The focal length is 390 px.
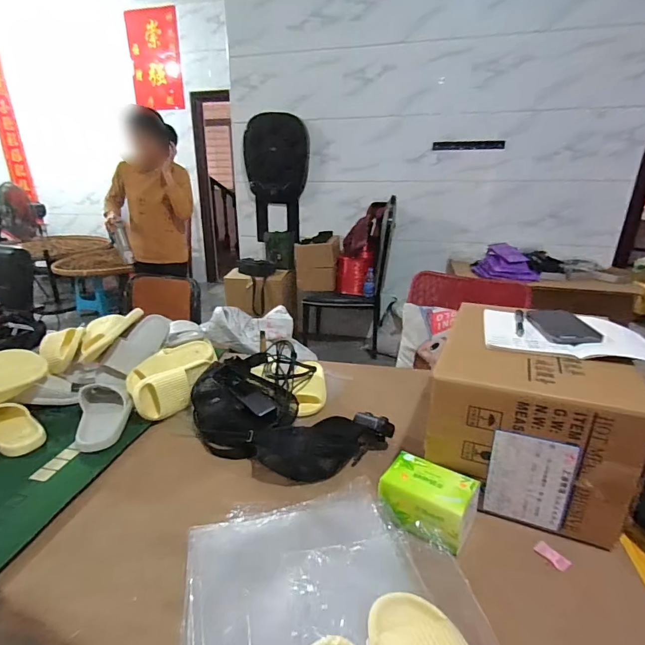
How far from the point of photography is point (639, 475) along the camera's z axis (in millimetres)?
531

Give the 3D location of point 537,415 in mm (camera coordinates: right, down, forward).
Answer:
(301, 131, 559)

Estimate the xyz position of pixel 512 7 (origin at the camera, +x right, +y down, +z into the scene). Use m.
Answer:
(0.916, -1.529, 1.982)

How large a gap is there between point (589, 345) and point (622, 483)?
0.213 meters

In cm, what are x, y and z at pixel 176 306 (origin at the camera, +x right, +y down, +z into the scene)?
(-73.3, -8.1, 192.2)

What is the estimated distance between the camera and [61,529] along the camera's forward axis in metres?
0.607

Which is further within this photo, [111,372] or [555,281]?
[555,281]

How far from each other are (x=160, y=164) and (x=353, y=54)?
1.221 metres

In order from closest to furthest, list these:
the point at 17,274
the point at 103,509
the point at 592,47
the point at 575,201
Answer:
1. the point at 103,509
2. the point at 17,274
3. the point at 592,47
4. the point at 575,201

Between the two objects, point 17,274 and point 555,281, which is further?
point 555,281

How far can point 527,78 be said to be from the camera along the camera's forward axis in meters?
2.092

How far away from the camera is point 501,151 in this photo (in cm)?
224.2

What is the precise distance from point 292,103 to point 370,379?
1944mm

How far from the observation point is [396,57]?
2.117 m

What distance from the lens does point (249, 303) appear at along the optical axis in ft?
8.215

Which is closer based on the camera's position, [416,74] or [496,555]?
[496,555]

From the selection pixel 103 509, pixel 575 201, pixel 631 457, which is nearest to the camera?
pixel 631 457

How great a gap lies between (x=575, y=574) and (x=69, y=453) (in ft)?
2.940

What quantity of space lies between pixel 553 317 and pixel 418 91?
189.9 centimetres

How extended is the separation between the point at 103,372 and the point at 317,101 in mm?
1978

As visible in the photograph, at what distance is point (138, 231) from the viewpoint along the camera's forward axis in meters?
1.932

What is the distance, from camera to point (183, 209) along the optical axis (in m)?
1.953

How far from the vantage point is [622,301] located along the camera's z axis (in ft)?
6.034
